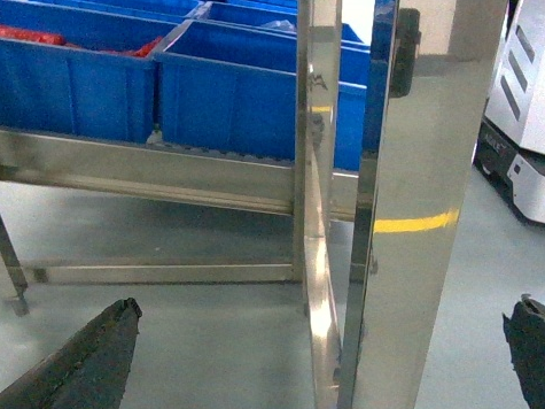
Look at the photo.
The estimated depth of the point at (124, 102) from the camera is 0.846 meters.
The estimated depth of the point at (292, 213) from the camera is 0.920 meters.
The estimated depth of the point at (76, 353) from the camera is 0.082 meters.
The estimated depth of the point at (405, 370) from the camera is 0.251 meters.
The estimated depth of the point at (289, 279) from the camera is 0.935 meters.
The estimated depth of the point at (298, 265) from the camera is 0.899 meters.
